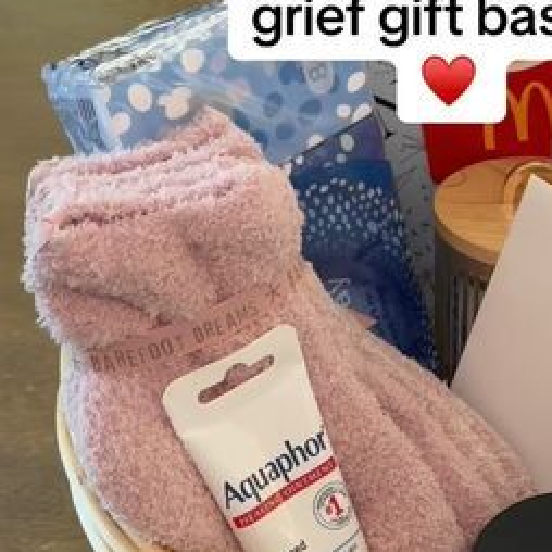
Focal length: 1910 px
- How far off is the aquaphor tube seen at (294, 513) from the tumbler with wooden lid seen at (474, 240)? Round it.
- The 3D distance between the tumbler with wooden lid seen at (474, 240) and the aquaphor tube seen at (294, 513) comes to 17 centimetres.
